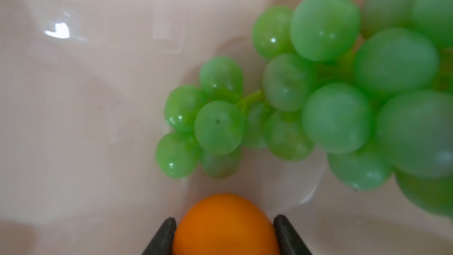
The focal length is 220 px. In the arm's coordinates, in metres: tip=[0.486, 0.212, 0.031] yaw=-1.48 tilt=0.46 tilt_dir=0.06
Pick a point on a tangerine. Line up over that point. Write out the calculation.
Tangerine: pixel (226, 249)
Going straight down, the gripper lands at: (228, 231)
Offset right in the picture ≈ -0.001 m
Offset up in the picture ≈ 0.007 m (measured in the arm's xy plane; from this camera angle, the point appears below the landing spot)
Picture right, in the arm's axes = (cos(yaw), sin(yaw)) = (cos(-1.48), sin(-1.48)) = (0.091, -0.996)
Picture up, in the arm's axes = (-sin(yaw), cos(yaw)) = (0.996, 0.091)
Move = offset right · picture right + offset up · picture up = -0.001 · (0.091, -0.996) + 0.007 · (0.996, 0.091) = (0.007, 0.002) m
Goal = tip + move = (0.486, 0.212) + (0.007, 0.002) = (0.493, 0.214) m
Length of the move = √(0.007² + 0.002²) = 0.007 m
Lined up before moving (within 0.02 m)? 0.007 < 0.02, so yes
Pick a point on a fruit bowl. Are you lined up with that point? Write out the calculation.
Fruit bowl: pixel (77, 16)
Going straight down, the gripper lands at: (228, 231)
Offset right in the picture ≈ -0.056 m
Offset up in the picture ≈ 0.080 m
Picture right, in the arm's axes = (cos(yaw), sin(yaw)) = (cos(-1.48), sin(-1.48)) = (0.091, -0.996)
Picture up, in the arm's axes = (-sin(yaw), cos(yaw)) = (0.996, 0.091)
Move = offset right · picture right + offset up · picture up = -0.056 · (0.091, -0.996) + 0.080 · (0.996, 0.091) = (0.075, 0.063) m
Goal = tip + move = (0.486, 0.212) + (0.075, 0.063) = (0.561, 0.275) m
Length of the move = √(0.075² + 0.063²) = 0.098 m
Lined up (within 0.02 m)? 0.098 ≥ 0.02, so no
